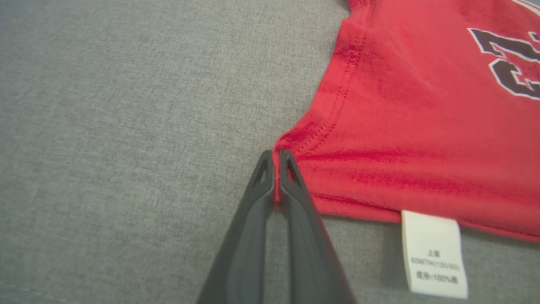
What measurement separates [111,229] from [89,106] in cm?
6.9

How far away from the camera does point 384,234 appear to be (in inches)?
3.94

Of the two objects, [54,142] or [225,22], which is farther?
[225,22]

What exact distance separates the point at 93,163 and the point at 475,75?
265 mm

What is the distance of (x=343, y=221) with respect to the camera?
0.330 feet

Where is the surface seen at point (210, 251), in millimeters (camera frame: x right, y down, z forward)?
(-26, 46, 88)

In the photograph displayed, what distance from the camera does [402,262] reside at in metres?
0.096

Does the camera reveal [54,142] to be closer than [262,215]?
No

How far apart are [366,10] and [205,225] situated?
210 millimetres

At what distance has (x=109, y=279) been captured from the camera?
0.262 feet

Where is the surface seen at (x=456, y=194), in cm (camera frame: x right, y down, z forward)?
(10.3, 2.8, 11.0)

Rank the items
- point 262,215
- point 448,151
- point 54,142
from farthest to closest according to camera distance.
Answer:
point 448,151 > point 54,142 > point 262,215

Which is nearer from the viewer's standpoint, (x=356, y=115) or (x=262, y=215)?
(x=262, y=215)

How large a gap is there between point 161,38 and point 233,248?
0.146 metres

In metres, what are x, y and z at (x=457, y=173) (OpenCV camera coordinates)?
(0.108, 0.017, 0.115)

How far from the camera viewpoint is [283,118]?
4.66 inches

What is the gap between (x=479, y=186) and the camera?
113 mm

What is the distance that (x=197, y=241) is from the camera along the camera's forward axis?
89mm

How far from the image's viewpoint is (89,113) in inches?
4.21

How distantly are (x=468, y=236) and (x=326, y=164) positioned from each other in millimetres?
85

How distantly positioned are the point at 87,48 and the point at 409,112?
0.703ft

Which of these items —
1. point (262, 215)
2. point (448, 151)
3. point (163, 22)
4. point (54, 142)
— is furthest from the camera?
point (163, 22)

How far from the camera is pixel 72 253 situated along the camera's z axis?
82mm
